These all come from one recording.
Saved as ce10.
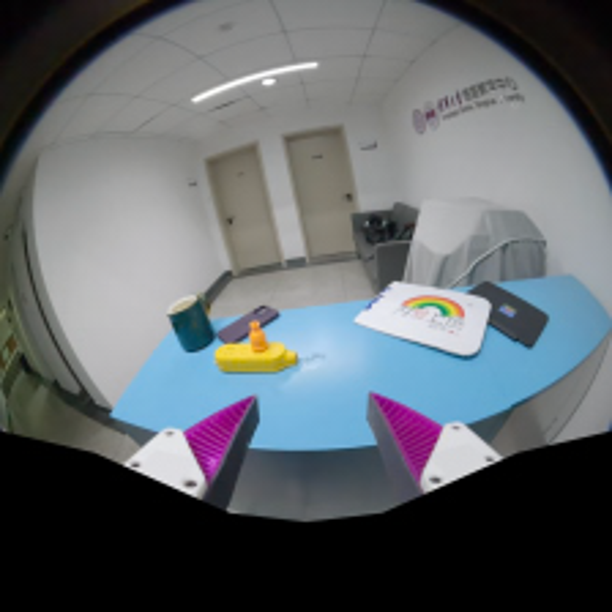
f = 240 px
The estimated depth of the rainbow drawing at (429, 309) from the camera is 0.489 m.
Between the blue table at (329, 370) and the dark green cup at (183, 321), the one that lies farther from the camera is the dark green cup.
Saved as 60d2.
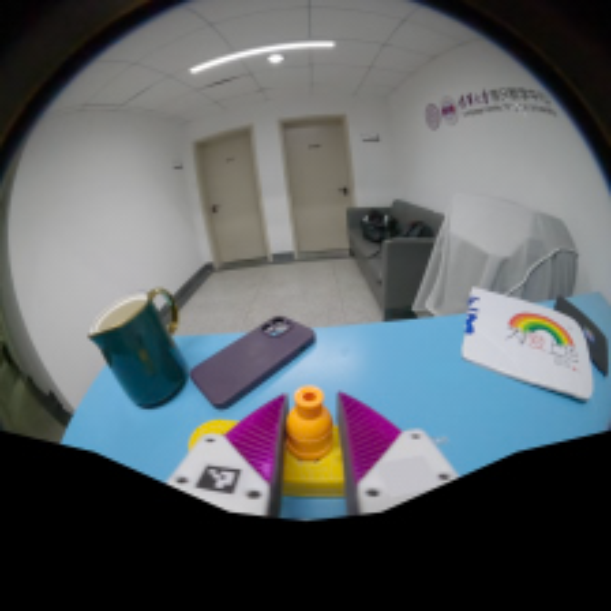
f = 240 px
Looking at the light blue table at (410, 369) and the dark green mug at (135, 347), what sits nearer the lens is the dark green mug.
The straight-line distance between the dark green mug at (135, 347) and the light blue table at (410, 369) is 0.304 m.
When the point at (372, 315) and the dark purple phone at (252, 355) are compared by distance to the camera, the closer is the dark purple phone at (252, 355).
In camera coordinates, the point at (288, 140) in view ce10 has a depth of 2.942 m.
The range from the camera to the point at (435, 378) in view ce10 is 0.342 m.
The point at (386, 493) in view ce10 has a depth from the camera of 0.337 m.
